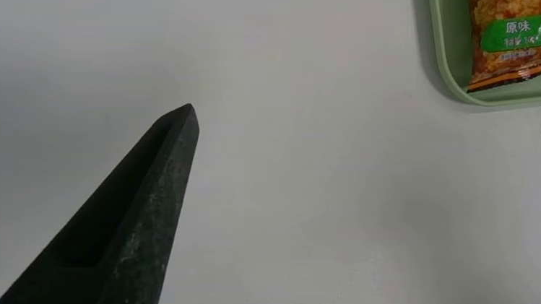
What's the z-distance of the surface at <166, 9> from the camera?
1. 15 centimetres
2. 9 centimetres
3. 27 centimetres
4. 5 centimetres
3. 27 centimetres
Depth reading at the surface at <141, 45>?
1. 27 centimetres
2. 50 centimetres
1. 27 centimetres
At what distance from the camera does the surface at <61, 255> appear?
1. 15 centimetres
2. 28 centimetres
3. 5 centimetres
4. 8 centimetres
4. 8 centimetres
